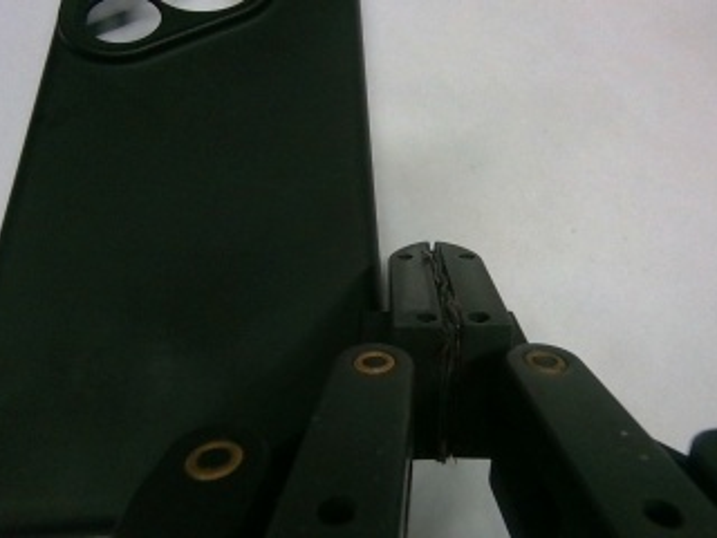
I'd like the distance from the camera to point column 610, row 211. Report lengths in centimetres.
12.6 cm
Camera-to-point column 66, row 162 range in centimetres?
10.2 cm
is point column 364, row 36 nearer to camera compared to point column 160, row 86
nope
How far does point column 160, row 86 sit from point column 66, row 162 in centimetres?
2.6 cm
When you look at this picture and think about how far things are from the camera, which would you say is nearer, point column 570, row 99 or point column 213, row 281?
point column 213, row 281
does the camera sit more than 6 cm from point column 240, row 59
yep
